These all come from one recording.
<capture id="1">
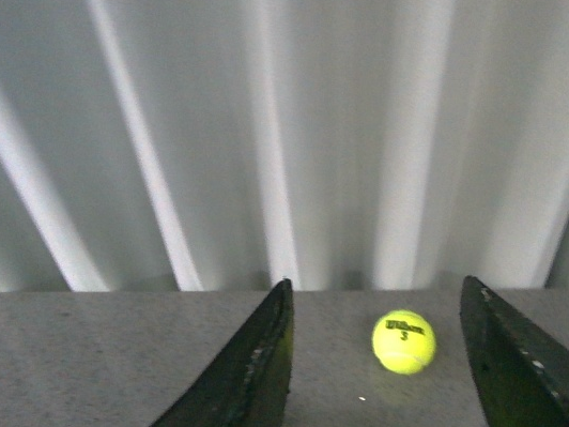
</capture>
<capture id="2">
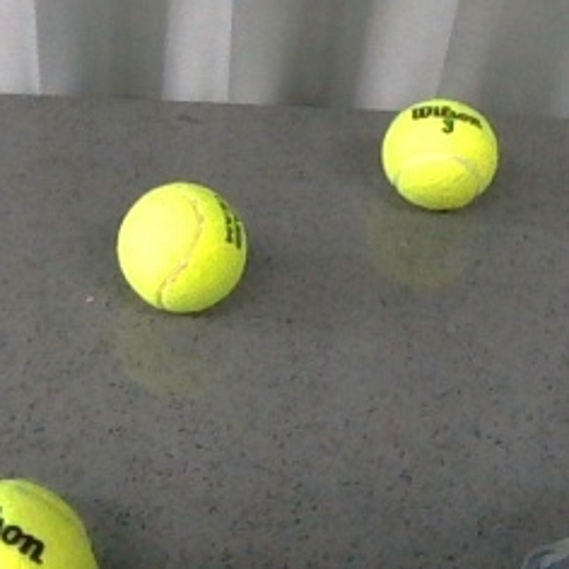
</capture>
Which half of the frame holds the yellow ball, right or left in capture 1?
right
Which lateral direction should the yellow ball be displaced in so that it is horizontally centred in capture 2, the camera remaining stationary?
right
